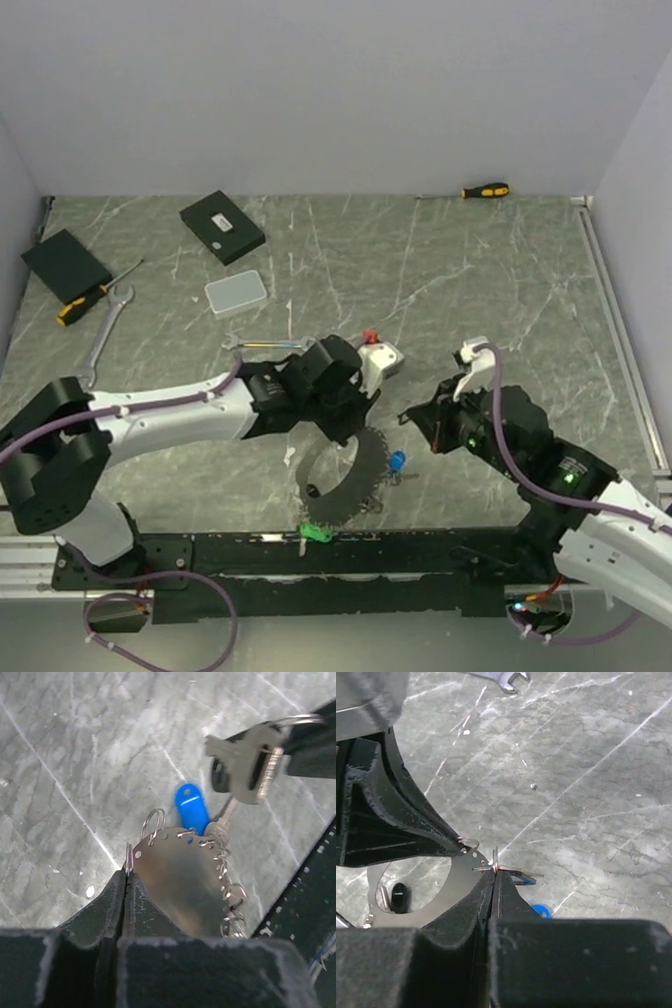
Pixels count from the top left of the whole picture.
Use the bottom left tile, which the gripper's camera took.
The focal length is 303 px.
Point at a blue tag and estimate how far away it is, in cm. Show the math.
Pixel: (192, 809)
Opposite edges: (179, 813), (205, 805)
Span in pixels = sqrt((205 - 179)^2 + (813 - 805)^2) = 27 px
Real span ≈ 2.1 cm
Depth = focal length * real span / span in pixels = 303 * 2.1 / 27 = 23.6 cm
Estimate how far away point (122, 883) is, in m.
0.123
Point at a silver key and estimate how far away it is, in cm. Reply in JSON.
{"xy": [248, 759], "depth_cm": 9.9}
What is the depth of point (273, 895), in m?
0.250
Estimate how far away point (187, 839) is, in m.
0.158
